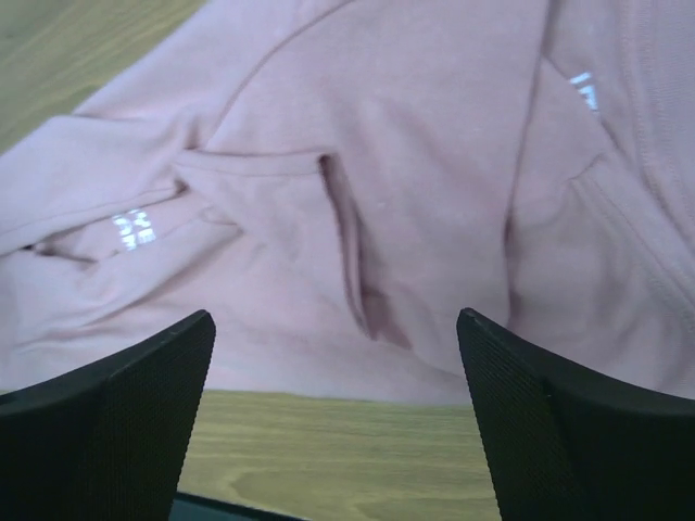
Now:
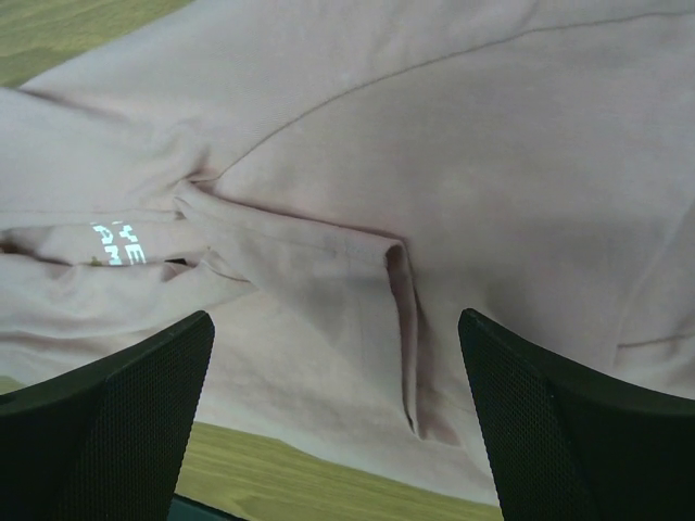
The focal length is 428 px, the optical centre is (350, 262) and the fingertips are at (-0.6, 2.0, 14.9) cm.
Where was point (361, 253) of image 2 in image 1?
[301, 168]
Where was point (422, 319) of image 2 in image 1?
[360, 222]
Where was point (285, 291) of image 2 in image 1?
[252, 219]
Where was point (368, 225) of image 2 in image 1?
[309, 147]
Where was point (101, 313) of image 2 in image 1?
[118, 293]
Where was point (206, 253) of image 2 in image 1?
[199, 211]
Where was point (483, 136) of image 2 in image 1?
[381, 60]
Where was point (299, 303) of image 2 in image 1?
[264, 229]
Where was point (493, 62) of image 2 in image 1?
[377, 5]
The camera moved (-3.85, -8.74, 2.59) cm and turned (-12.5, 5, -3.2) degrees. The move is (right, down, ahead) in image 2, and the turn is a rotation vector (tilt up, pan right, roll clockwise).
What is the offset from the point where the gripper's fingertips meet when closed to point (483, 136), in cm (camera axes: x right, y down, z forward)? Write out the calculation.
In image 1: (381, 60)
Lens distortion: small
Without the rotation = (381, 60) rotated by (12.5, -5, 3.2) degrees = (361, -67)
Shift in y = -67 - 136 = -203 px
Pixels from centre = -67 - 262 = -329 px
Depth = (focal length * move down - pixels from centre * move ahead) / shift = (428 * (-8.74) - (-329) * 2.59) / (-203) = (-3740.72 - (-852.11)) / (-203) = -2888.61 / (-203) = 14.2 cm
Right of the camera = (x - centre x) * depth / focal length = (483 - 350) * 14.2 / 428 = 4.4 cm
Down from the camera = (y - centre y) * depth / focal length = (136 - 262) * 14.2 / 428 = -4.2 cm
From the fingertips = (right, down, depth) - fingertips = (4.4, -4.2, 14.2) - (-0.6, 2.0, 14.9) = (5.0, -6.2, -0.7) cm
Is that point where the fingertips would close? no
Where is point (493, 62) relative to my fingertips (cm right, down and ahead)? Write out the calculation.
In image 1: (377, 5)
Lens distortion: small
Without the rotation = (377, 5) rotated by (12.5, -5, 3.2) degrees = (361, -141)
Shift in y = -141 - 62 = -203 px
Pixels from centre = -141 - 262 = -403 px
Depth = (focal length * move down - pixels from centre * move ahead) / shift = (428 * (-8.74) - (-403) * 2.59) / (-203) = (-3740.72 - (-1043.77)) / (-203) = -2696.95 / (-203) = 13.3 cm
Right of the camera = (x - centre x) * depth / focal length = (493 - 350) * 13.3 / 428 = 4.4 cm
Down from the camera = (y - centre y) * depth / focal length = (62 - 262) * 13.3 / 428 = -6.2 cm
From the fingertips = (right, down, depth) - fingertips = (4.4, -6.2, 13.3) - (-0.6, 2.0, 14.9) = (5.0, -8.2, -1.6) cm
Is that point where the fingertips would close? no
